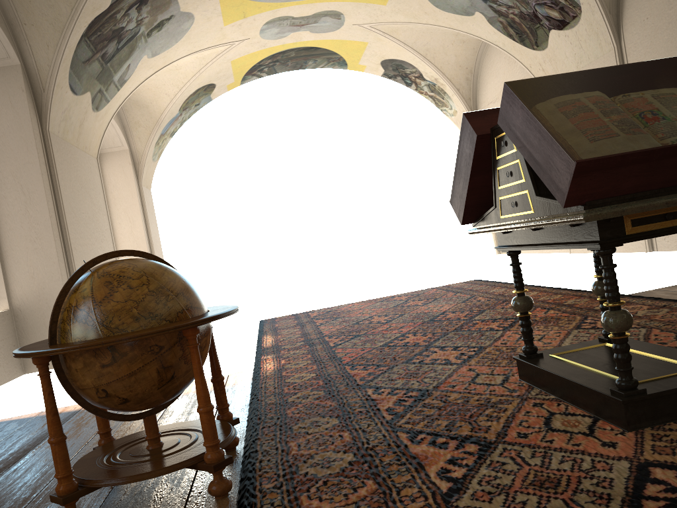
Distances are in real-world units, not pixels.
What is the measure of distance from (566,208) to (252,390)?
11.7ft

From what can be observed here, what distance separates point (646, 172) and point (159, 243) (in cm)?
1834

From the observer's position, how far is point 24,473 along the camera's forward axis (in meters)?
4.28

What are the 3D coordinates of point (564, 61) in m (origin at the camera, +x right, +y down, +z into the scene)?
(5.21, -4.71, 13.49)

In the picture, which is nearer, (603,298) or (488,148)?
(488,148)

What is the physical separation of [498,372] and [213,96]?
1733cm

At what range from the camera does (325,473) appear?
3205mm

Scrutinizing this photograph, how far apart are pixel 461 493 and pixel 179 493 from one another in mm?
1640

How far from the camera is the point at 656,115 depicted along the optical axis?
2.95 meters

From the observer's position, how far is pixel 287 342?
824 centimetres

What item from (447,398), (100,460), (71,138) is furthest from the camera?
(71,138)

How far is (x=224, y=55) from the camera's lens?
16786mm

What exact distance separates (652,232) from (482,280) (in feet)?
29.4

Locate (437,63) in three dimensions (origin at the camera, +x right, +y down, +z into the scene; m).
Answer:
(3.10, -6.32, 18.37)

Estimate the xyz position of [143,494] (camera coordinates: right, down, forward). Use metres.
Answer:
(-1.15, 1.35, 3.45)

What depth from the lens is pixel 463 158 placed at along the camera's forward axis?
13.4ft

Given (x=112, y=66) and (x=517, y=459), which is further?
(x=112, y=66)

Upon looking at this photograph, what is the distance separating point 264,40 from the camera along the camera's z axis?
1689 cm

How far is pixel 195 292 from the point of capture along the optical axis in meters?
3.49

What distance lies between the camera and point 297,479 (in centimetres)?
319

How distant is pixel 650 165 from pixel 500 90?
52.0ft

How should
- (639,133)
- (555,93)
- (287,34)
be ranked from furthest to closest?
(287,34) → (555,93) → (639,133)

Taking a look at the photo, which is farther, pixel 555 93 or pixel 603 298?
pixel 603 298
